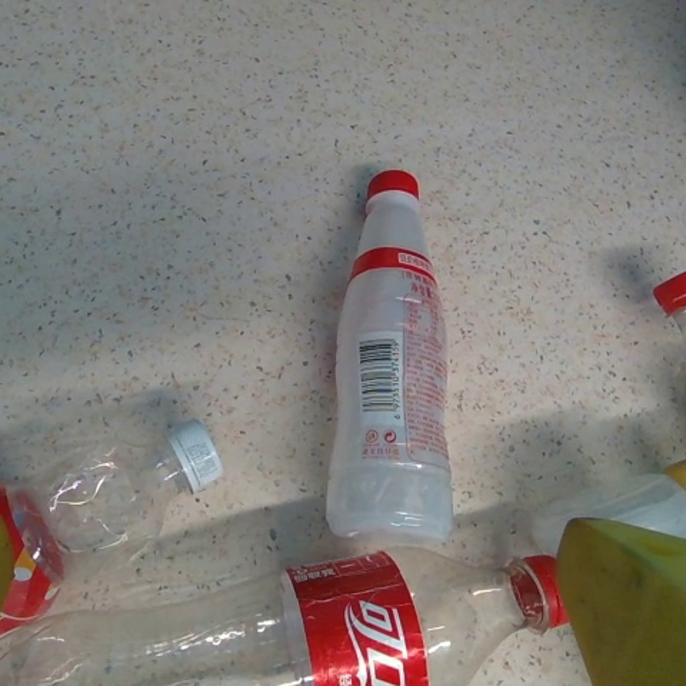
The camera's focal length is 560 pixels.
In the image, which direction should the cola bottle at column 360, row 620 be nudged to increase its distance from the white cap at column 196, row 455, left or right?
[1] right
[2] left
1
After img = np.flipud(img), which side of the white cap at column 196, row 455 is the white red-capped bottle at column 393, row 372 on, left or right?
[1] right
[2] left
1
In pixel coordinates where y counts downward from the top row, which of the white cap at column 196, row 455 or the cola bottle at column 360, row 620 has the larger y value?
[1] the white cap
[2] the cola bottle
2
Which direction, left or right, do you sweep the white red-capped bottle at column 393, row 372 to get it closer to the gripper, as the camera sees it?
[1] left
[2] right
1
